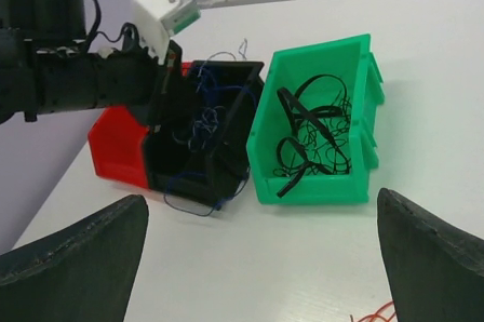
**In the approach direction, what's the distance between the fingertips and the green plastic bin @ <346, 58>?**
approx. 30.8 centimeters

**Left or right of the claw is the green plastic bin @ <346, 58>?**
right

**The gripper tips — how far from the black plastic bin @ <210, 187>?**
approx. 33.9 centimeters

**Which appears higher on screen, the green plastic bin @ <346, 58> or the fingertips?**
the green plastic bin @ <346, 58>

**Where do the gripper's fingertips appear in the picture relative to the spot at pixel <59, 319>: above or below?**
above

